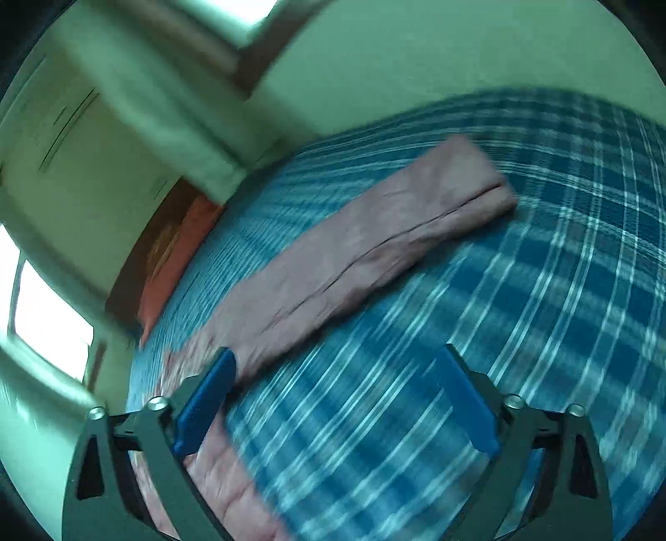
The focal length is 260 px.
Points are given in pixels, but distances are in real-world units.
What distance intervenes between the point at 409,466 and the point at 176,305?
3.066 ft

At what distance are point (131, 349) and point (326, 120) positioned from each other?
210.3 centimetres

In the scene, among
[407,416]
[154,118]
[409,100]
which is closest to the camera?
[407,416]

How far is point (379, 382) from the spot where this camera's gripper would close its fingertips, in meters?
0.053

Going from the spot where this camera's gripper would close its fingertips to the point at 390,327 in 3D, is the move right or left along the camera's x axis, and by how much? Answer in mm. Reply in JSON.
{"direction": "right", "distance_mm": 40}

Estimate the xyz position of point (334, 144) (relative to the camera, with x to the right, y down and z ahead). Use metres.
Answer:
(0.001, -0.297, 0.518)

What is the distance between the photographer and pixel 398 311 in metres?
0.179

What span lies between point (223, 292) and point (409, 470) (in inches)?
18.07

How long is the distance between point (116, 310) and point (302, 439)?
206.4 cm

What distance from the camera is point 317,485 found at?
13.5cm

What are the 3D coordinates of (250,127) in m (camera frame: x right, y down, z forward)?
(-0.301, -0.541, 0.770)

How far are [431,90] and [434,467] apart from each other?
524 mm

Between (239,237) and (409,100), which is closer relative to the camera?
(409,100)

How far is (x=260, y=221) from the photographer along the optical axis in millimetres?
550

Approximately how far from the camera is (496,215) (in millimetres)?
153

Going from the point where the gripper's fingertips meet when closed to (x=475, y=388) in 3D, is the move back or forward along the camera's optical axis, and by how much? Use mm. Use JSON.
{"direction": "back", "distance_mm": 60}

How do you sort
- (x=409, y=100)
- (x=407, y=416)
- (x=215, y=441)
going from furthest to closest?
(x=409, y=100) > (x=215, y=441) > (x=407, y=416)

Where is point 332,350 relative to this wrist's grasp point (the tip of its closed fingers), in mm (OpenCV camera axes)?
(-2, 24, 73)

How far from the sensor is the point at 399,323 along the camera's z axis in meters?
0.174

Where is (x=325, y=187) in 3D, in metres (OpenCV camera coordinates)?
(-0.013, -0.145, 0.397)

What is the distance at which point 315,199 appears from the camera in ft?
1.316

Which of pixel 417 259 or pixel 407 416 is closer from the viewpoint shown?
pixel 407 416

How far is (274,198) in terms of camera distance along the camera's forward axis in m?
0.582

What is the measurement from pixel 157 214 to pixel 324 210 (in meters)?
1.698

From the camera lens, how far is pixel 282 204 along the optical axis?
1.677 ft

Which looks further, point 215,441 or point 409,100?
point 409,100

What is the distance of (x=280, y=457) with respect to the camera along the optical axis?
0.557 ft
